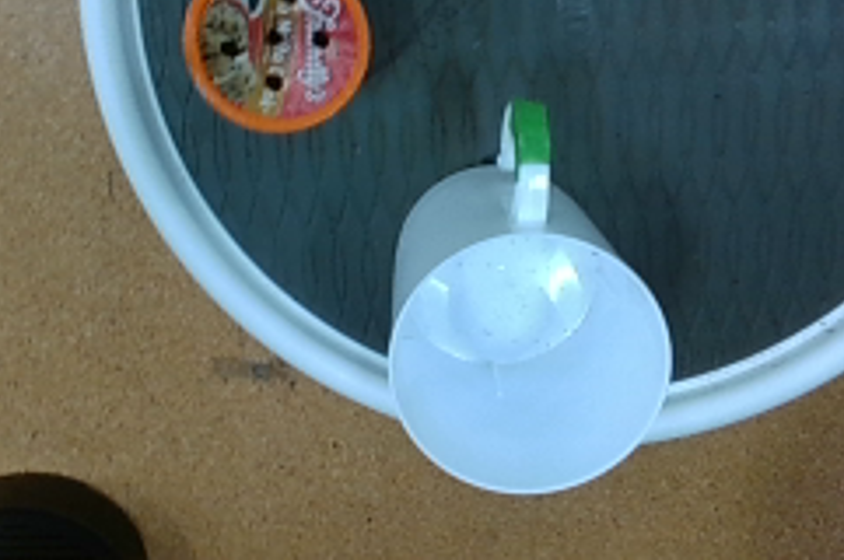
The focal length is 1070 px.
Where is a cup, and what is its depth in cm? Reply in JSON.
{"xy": [530, 351], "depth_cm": 34.9}
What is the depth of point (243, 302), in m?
0.349
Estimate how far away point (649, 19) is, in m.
0.334
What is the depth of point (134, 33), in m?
0.333
